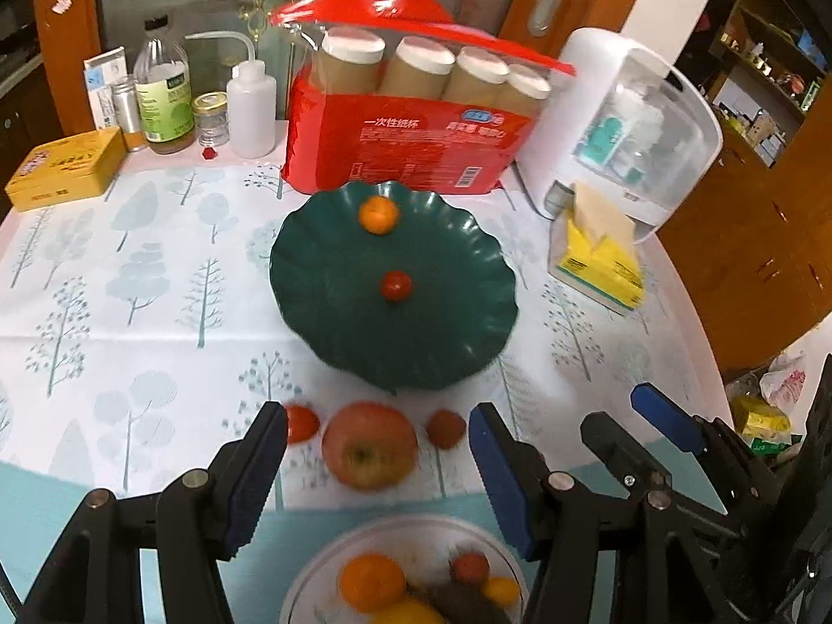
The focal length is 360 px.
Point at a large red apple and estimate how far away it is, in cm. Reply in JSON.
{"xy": [370, 443], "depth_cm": 22.1}
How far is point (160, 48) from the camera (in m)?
0.281
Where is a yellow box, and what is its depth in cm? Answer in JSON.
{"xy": [83, 172], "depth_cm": 30.9}
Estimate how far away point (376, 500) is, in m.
0.252
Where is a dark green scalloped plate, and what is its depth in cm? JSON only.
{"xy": [429, 340], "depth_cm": 32.5}
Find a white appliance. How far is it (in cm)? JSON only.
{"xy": [623, 133], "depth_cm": 38.1}
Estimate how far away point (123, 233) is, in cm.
32.6
